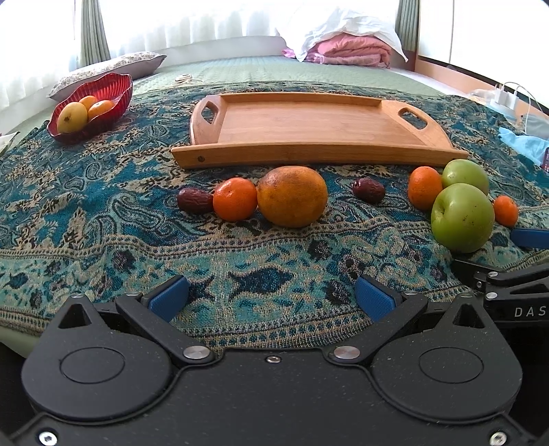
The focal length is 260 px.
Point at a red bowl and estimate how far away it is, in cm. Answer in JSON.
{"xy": [118, 89], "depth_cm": 46.7}
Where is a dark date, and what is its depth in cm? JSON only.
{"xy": [195, 201], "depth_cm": 19.6}
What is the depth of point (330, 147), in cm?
25.8
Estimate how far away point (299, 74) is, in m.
0.832
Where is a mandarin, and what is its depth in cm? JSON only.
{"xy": [235, 199], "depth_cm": 18.8}
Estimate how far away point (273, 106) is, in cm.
42.4
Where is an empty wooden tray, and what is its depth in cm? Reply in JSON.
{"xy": [309, 151], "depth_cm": 26.1}
